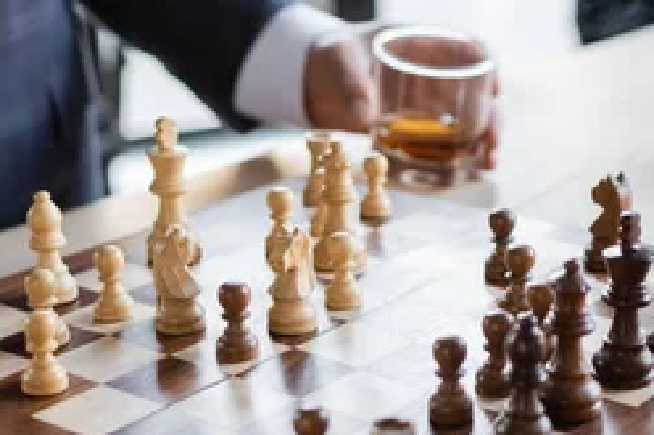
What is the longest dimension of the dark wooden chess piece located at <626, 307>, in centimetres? 7.7
